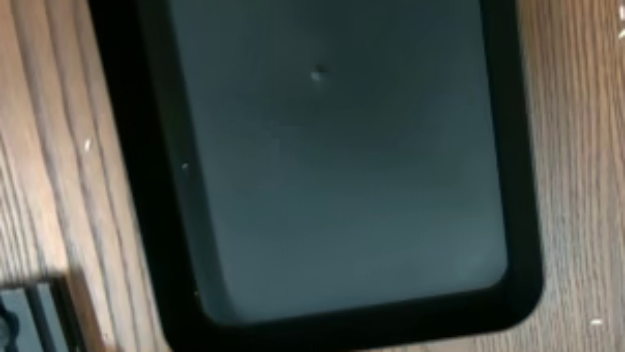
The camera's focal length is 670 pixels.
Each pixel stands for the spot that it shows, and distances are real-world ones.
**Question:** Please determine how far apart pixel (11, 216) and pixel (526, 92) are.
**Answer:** 27.8 cm.

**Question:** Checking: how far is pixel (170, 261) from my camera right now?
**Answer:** 35.9 cm.

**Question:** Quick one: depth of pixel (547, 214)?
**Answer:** 34.6 cm.

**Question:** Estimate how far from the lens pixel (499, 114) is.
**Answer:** 34.3 cm.

